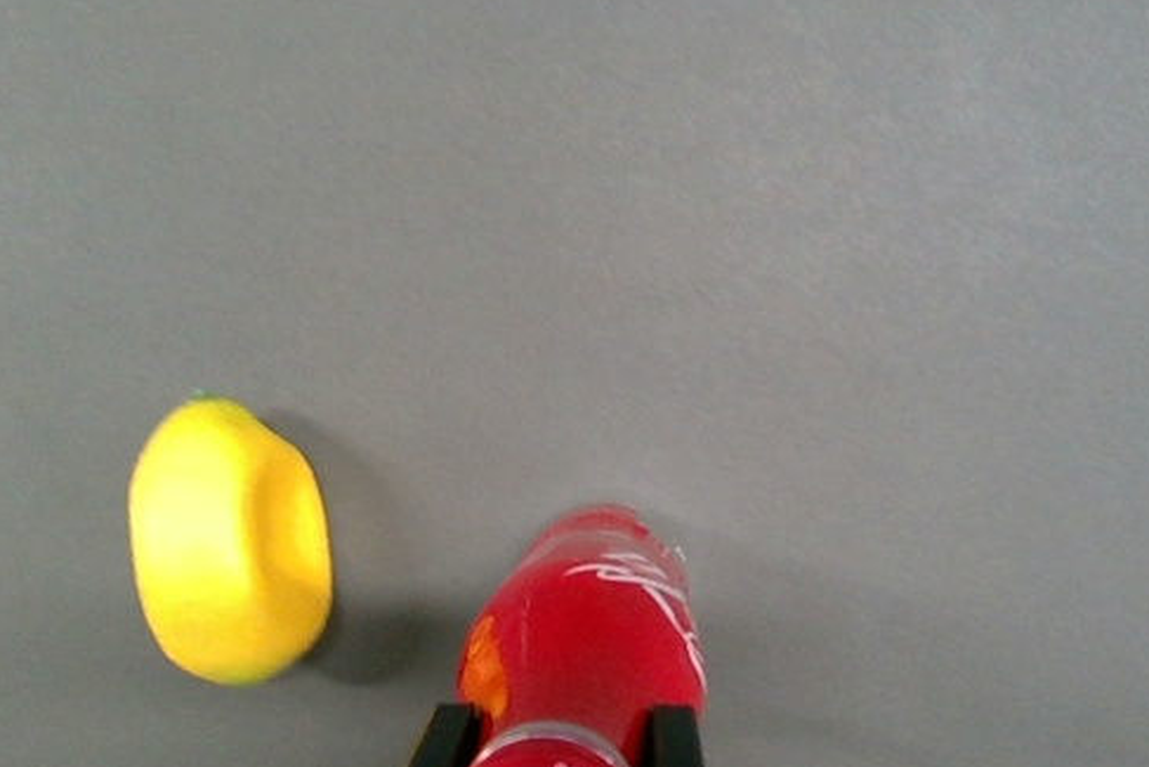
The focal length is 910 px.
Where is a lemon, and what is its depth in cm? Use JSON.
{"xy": [230, 541], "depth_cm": 24.1}
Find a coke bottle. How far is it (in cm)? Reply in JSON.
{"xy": [579, 657], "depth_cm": 14.9}
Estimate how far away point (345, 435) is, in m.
0.29
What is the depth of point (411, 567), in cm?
28.8
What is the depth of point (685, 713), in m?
0.14
